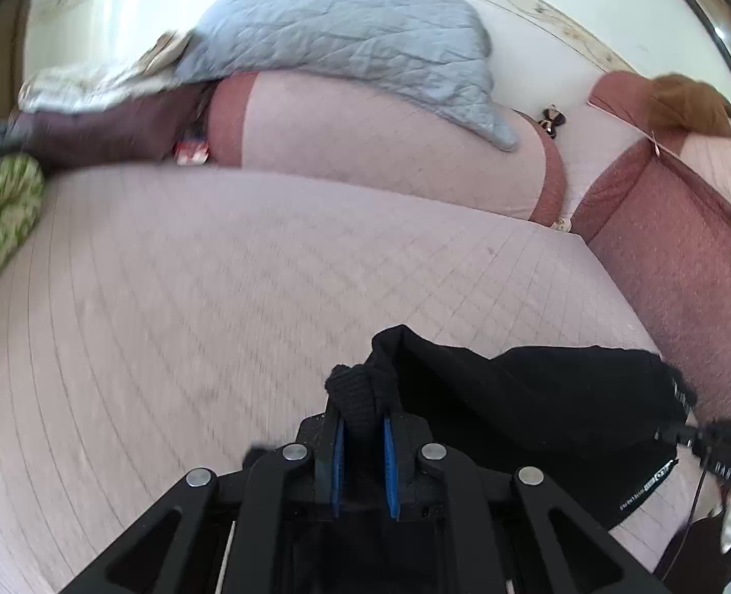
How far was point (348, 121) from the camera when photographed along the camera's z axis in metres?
0.508

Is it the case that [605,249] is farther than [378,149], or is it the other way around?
[605,249]

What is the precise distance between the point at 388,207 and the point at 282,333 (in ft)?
0.999

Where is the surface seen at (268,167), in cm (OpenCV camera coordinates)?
(-18.0, -24.2, 53.5)

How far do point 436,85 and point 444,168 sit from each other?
0.550 feet

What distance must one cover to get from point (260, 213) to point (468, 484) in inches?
16.23

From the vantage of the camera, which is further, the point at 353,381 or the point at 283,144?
the point at 283,144

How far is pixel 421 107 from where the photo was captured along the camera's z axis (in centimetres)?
50.8

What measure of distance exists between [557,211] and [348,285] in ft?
2.033

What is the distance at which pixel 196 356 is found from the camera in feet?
0.773

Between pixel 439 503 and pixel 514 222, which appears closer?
pixel 439 503

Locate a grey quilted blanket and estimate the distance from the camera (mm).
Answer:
(345, 40), 409 mm

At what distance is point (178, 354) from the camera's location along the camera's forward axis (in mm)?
231

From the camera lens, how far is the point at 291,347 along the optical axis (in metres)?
0.268

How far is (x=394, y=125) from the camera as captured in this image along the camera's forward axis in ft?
1.704

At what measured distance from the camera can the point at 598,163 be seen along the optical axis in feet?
1.901

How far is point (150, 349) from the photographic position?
22.5 cm

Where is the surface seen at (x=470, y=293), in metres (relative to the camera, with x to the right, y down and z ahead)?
(0.132, -0.004, 0.382)
